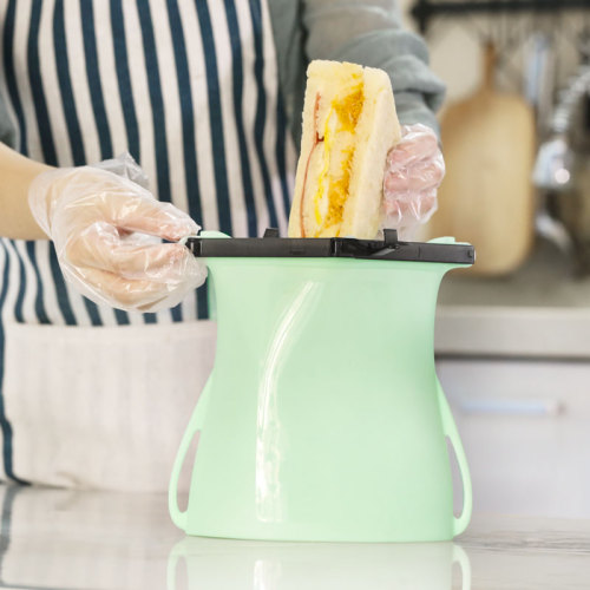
How far is the sandwich filling located at (332, 157) from where the picture was taken in cm? Answer: 103.2 centimeters.
Depth estimate for the white bread slice located at (343, 150), please. Answer in cm. Answer: 103.2 centimeters.
How much is the distance from the mint green silicone bag located at (325, 398) to the white bread slice located at (343, 150) in cm? Answer: 17.4 centimeters.
am i right that the black plastic seal clip located at (333, 249) is further from camera than pixel (253, 40) Answer: No.
Can you tell how far the mint green silicone bag located at (325, 398) is from the camera in cm? Answer: 98.1 centimeters.
